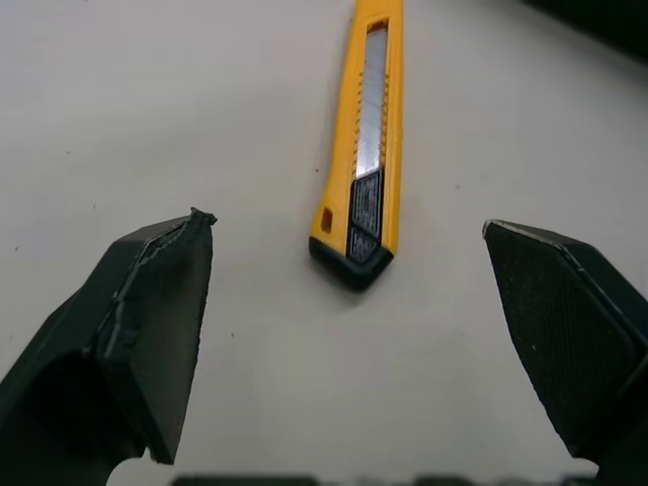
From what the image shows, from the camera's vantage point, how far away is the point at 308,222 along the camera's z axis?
15.0cm

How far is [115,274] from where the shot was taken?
6.2cm

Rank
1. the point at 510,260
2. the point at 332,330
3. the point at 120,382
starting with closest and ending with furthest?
the point at 120,382
the point at 510,260
the point at 332,330

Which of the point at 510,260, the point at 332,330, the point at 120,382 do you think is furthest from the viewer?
the point at 332,330

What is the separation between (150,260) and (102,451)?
0.03m

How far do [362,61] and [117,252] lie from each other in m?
0.13

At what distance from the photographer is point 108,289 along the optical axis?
0.06 metres

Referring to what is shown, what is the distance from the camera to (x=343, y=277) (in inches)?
5.26

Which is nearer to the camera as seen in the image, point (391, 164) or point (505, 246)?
point (505, 246)

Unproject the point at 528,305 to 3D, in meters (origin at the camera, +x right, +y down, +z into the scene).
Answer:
(0.042, 0.013, 0.080)

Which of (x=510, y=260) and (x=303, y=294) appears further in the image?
(x=303, y=294)

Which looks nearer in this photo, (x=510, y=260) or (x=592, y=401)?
(x=592, y=401)

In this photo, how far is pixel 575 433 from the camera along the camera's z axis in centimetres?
6.6

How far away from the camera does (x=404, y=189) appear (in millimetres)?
152

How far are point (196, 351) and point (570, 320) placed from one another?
2.90 inches

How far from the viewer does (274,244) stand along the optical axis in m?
0.15

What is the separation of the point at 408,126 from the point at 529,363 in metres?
0.11

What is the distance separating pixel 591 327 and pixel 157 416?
0.07m

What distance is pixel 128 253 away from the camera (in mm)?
66

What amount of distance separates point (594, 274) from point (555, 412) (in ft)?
0.09

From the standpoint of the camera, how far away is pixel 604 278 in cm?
6.3

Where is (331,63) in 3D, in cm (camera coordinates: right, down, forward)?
(0.3, -7.8, 17.4)

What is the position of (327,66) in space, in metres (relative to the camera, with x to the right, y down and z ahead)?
(0.001, -0.077, 0.174)
